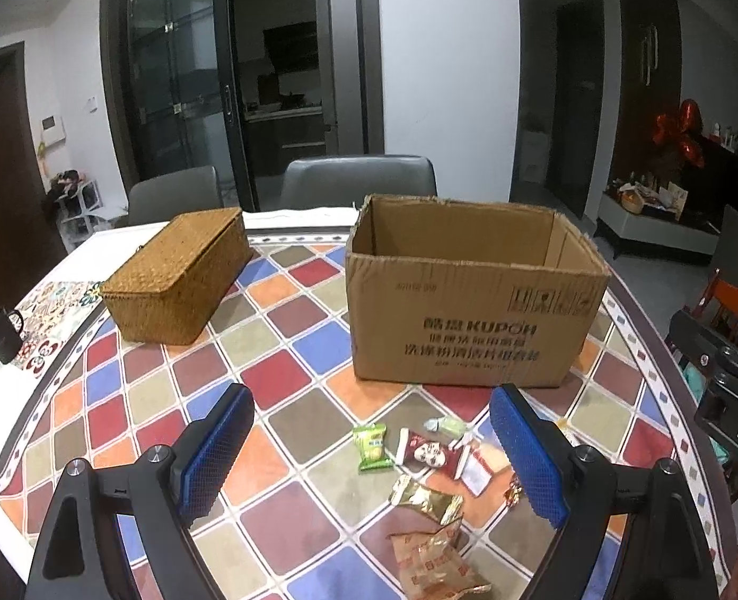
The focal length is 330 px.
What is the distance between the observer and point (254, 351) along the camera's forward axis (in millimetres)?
387

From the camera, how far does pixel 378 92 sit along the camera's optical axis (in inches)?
46.34

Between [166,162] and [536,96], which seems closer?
[166,162]

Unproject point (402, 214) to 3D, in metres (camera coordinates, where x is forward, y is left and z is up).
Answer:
(0.372, -0.039, 0.100)

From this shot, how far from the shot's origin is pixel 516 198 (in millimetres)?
2779

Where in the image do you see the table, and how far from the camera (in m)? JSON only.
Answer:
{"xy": [290, 510], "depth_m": 0.232}

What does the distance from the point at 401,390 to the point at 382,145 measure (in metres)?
1.261

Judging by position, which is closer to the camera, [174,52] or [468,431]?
[468,431]

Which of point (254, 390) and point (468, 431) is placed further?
point (254, 390)

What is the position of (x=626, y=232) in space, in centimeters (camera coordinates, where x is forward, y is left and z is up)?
(172.8, -180.6, 47.0)

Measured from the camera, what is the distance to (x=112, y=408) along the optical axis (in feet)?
0.997

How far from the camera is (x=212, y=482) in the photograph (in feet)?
0.235

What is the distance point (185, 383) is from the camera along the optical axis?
1.130ft

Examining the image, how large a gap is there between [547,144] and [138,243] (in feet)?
12.123

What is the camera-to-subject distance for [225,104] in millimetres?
1301

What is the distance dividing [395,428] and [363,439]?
0.118 feet

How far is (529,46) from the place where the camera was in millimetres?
2340

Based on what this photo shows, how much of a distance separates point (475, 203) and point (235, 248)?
0.386 metres
